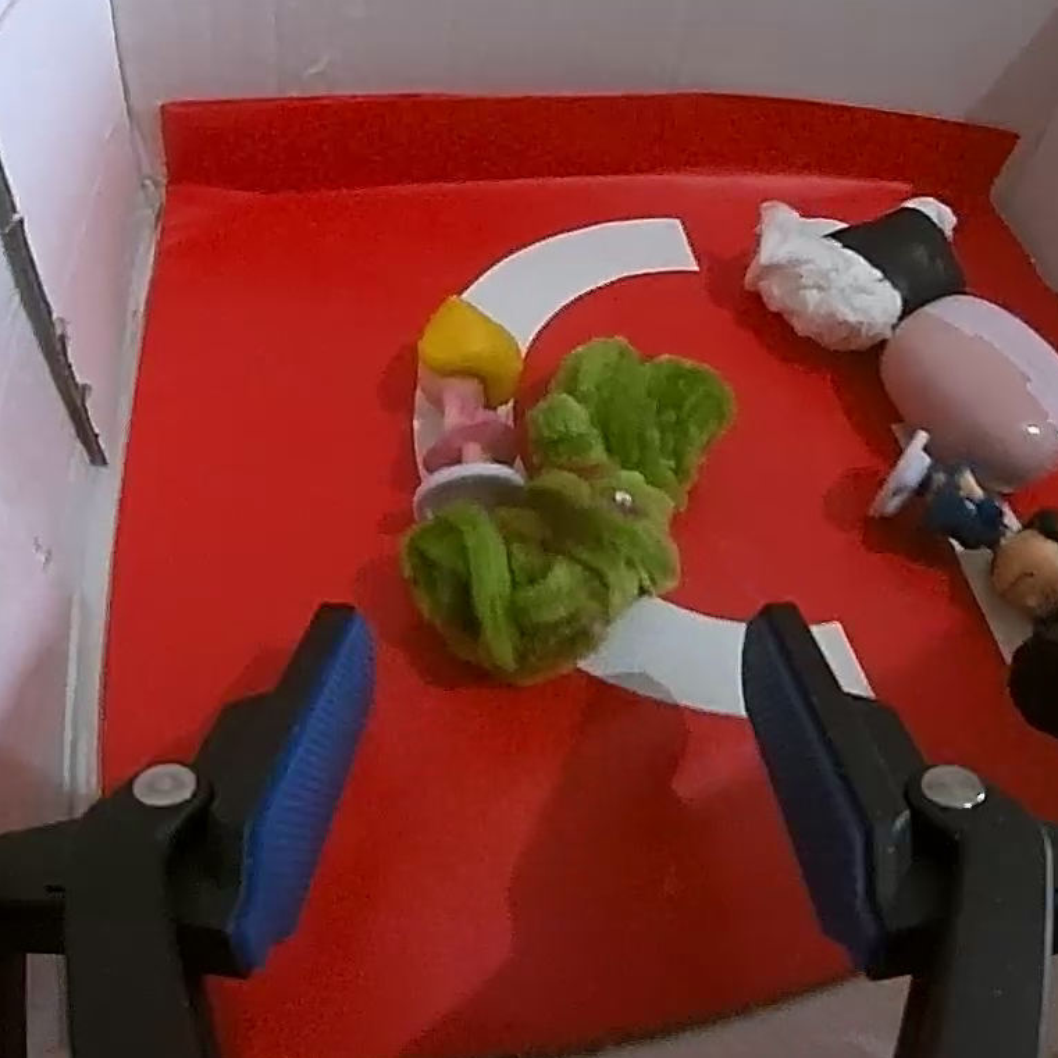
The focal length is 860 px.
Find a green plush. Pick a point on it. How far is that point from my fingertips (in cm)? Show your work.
Where the fingertips would meet: pixel (557, 629), depth ≈ 13.1 cm
Green plush: pixel (520, 586), depth ≈ 12.6 cm
Ahead = object depth − fingertip depth = 12.6 − 13.1 = -0.5 cm
Right of the fingertips ≈ -0.6 cm
Down from the fingertips ≈ -0.8 cm
Distance = √(ahead² + right² + down²) = √((-0.5)² + (-0.6)² + (-0.8)²) = 1.1 cm
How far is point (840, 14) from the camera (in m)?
0.204
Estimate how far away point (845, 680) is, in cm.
14.6
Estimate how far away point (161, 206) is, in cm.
19.7
